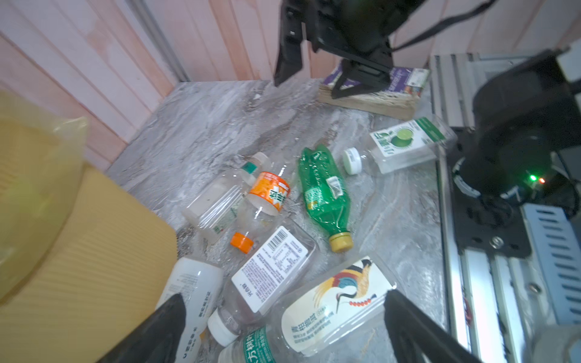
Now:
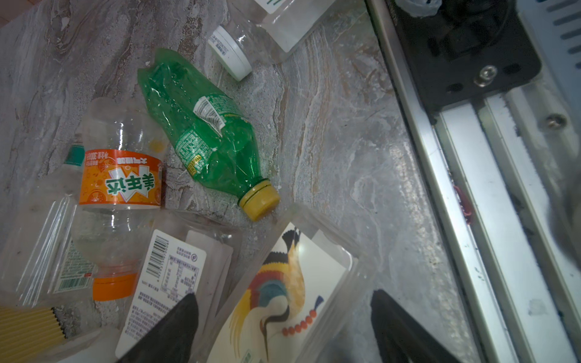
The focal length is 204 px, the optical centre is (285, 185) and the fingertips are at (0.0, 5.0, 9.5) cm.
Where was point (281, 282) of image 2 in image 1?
[355, 280]
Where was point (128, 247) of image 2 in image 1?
[259, 227]
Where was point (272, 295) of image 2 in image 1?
[348, 284]
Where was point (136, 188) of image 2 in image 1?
[279, 200]
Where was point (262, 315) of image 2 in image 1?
[339, 291]
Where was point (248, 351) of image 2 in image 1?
[325, 305]
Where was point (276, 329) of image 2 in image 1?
[345, 300]
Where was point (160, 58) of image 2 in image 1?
[319, 148]
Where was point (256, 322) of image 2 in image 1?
[334, 293]
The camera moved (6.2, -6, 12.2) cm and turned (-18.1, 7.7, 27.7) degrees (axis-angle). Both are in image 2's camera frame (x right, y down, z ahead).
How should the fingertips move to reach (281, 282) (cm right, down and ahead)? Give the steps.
In image 1: (355, 280)
Lens distortion: small
Without the rotation = (355, 280) rotated by (18.1, -7.7, -27.7) degrees = (340, 178)
Disparity in y = 178 - 282 = -104 px
Pixels from centre = 178 - 185 = -7 px
Depth = (focal length · move down - pixels from centre · move ahead) / disparity = (204 · (-6) - (-7) · 12.2) / (-104) = (-1224 - (-85.4)) / (-104) = -1138.6 / (-104) = 10.9 cm
Right of the camera ≈ -0.2 cm
Down from the camera ≈ 4.8 cm
From the fingertips = (right, down, depth) - fingertips = (-0.2, 4.8, 10.9) - (0.0, 5.0, 9.5) = (-0.2, -0.2, 1.4) cm
Between the fingers? maybe
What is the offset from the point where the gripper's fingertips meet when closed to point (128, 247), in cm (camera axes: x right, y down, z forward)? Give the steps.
In image 1: (259, 227)
Lens distortion: small
Without the rotation = (259, 227) rotated by (18.1, -7.7, -27.7) degrees = (240, 178)
Disparity in x = 240 - 128 = 112 px
Pixels from centre = 240 - 285 = -45 px
Depth = (focal length · move right - pixels from centre · move ahead) / disparity = (204 · 6.2 - (-45) · 12.2) / 112 = (1264.8 - (-549)) / 112 = 1813.8 / 112 = 16.2 cm
Right of the camera ≈ -12.5 cm
Down from the camera ≈ 4.6 cm
From the fingertips = (right, down, depth) - fingertips = (-12.5, 4.6, 16.2) - (0.0, 5.0, 9.5) = (-12.5, -0.4, 6.7) cm
Between the fingers? no
